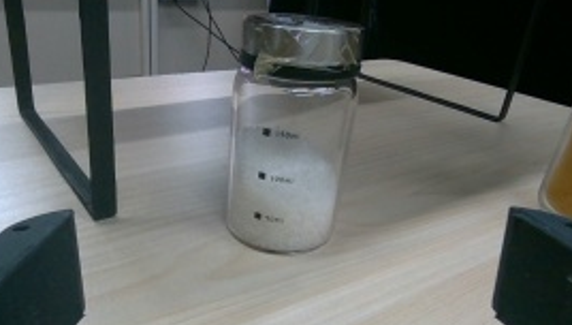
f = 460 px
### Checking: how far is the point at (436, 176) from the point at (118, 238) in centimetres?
About 24 centimeters.

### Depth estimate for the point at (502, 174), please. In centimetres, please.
37 centimeters from the camera.

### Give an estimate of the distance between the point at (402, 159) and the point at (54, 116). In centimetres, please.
Around 30 centimeters, point to point.

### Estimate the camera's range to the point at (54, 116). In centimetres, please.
Around 39 centimeters.

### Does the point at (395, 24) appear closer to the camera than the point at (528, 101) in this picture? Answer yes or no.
no

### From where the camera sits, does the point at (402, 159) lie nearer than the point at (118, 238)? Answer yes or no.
no

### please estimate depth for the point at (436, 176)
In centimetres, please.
36 centimeters or so.

